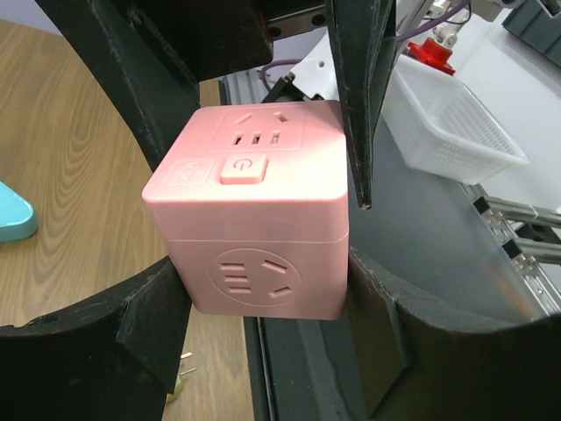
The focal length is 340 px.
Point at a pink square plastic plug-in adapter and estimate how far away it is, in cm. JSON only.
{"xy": [244, 196], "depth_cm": 9.0}
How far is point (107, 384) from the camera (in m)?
0.073
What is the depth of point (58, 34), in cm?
55.2
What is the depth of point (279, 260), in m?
0.103
